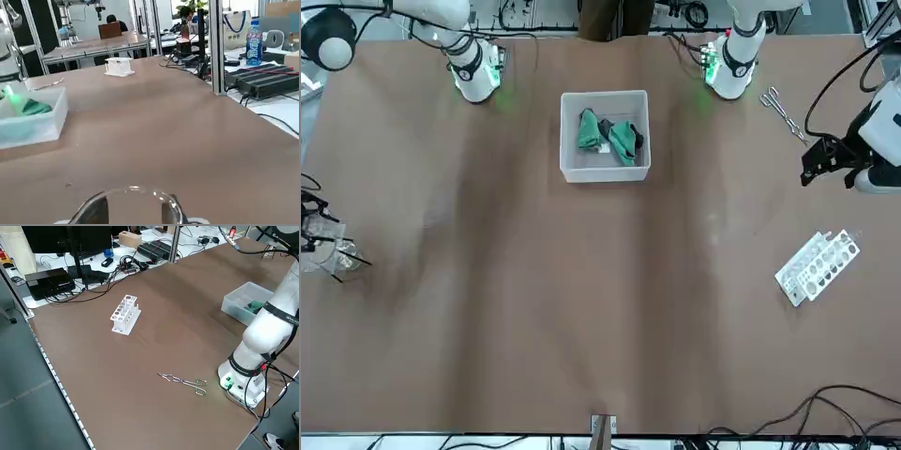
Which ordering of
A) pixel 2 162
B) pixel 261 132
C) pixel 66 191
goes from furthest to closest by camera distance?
pixel 2 162
pixel 261 132
pixel 66 191

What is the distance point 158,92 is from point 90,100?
32.8cm

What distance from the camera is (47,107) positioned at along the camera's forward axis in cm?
97.6

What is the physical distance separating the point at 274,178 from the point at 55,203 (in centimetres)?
46.0

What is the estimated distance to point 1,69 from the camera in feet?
4.097

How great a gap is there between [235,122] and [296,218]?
380 mm

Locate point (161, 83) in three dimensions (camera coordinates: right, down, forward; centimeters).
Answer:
(6.2, -14.6, 126.1)

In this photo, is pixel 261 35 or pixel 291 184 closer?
pixel 291 184

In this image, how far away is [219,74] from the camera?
95.3cm

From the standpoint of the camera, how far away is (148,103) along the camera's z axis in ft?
3.323

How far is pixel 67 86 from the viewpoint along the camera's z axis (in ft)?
4.862

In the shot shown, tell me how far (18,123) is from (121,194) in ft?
2.403

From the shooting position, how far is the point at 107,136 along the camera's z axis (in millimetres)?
781

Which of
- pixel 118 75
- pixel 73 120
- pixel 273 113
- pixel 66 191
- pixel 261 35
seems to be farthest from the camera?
pixel 118 75

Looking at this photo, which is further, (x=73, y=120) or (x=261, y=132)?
(x=73, y=120)

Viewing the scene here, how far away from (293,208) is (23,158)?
69.5 cm

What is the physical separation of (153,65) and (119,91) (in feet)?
1.856

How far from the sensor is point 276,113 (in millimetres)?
773

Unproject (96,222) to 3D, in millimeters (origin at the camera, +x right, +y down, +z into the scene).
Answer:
(-29, 61, 132)

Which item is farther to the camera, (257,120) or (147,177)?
(257,120)

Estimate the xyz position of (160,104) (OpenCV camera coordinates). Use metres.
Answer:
(0.043, -0.030, 0.986)

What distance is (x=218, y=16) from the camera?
88.0 centimetres

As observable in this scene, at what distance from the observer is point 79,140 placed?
30.46 inches
